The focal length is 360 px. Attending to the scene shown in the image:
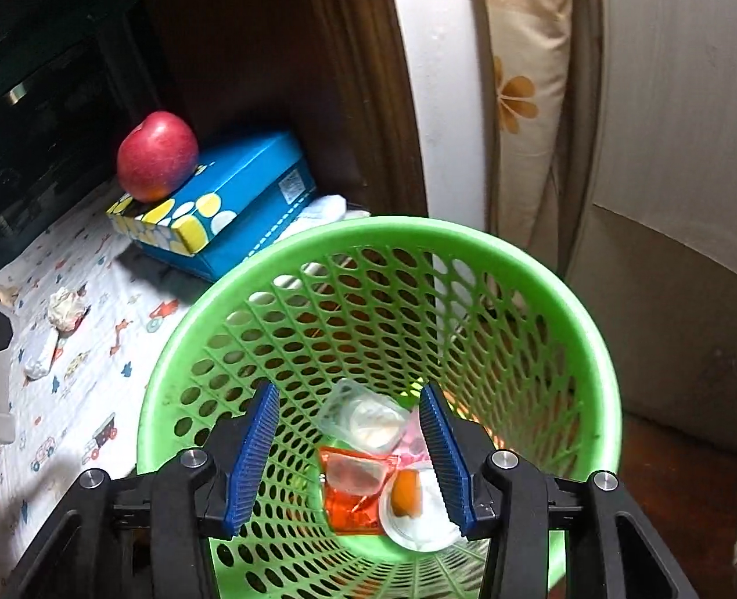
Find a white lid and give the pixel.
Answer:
(419, 511)

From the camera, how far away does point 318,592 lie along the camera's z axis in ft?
0.501

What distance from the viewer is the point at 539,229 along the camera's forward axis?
2.275 ft

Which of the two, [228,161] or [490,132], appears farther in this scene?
[490,132]

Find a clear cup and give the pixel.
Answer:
(366, 418)

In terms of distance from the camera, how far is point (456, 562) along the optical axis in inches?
7.92

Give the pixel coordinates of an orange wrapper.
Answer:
(355,491)

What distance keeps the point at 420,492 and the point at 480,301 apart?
0.204m

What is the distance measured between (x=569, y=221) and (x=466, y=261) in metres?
0.633

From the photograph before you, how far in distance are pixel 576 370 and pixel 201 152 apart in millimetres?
428

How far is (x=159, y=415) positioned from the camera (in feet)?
0.606

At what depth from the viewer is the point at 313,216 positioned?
351 millimetres

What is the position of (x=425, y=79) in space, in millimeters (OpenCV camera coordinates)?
(72, -262, 368)

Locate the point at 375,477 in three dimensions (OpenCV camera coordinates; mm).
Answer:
(9, 181, 333)

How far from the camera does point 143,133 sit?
260 mm

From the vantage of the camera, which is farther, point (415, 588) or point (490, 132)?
point (490, 132)

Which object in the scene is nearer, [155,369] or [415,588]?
[415,588]

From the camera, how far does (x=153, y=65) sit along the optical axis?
605 mm

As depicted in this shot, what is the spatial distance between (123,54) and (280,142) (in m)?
0.733

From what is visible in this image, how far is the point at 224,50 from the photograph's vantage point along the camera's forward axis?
0.292m
